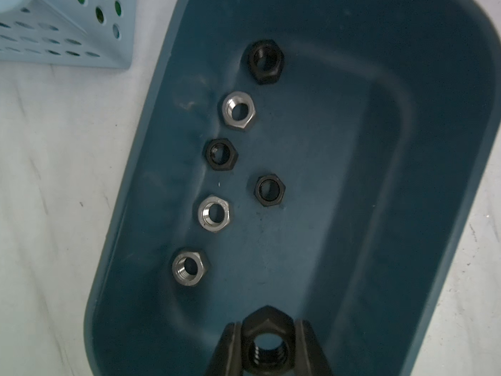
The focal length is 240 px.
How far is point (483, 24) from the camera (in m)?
0.104
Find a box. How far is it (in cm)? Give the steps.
Position in the image: (464, 167)
Endpoints: (130, 150), (456, 247)
Apparent size = √((456 - 130)² + (247 - 150)²) = 340 px
Real size ≈ 16.7 cm
Distance from the camera = focal length × real size / apparent size = 240 × 16.7 / 340 = 11.8 cm
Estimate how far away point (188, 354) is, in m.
0.177
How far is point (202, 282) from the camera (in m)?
0.180
